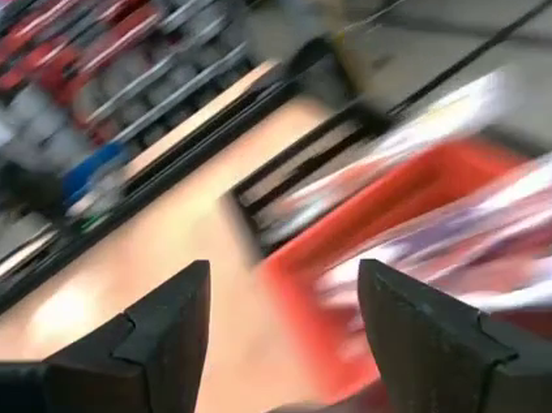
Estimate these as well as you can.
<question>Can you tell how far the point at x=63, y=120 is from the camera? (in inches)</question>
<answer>93.2 inches</answer>
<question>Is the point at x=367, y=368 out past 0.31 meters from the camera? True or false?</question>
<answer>False</answer>
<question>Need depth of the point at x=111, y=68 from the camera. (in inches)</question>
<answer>77.4 inches</answer>
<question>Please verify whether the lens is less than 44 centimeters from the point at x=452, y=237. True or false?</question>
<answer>True</answer>
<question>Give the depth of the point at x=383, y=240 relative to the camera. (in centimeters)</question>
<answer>25.6 centimeters</answer>
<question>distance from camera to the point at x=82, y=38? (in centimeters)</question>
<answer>189.4 centimeters</answer>
